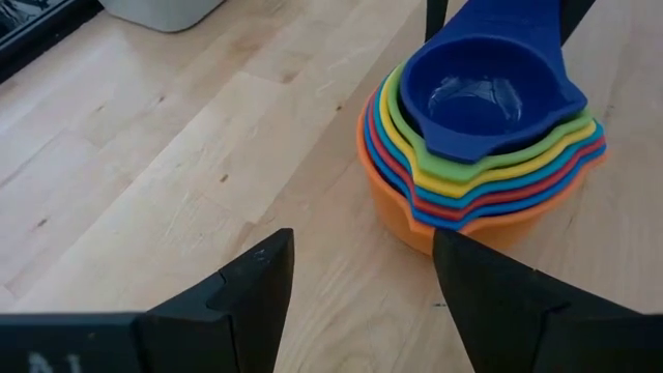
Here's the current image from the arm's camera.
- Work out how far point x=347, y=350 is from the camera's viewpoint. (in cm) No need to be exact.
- around 14cm
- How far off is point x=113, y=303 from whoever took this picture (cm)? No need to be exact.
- around 17cm
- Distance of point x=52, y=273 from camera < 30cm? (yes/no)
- yes
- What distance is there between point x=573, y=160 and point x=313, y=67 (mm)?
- around 180mm
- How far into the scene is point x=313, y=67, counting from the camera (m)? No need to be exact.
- around 0.24m
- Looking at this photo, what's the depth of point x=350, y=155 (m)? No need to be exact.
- around 0.19m
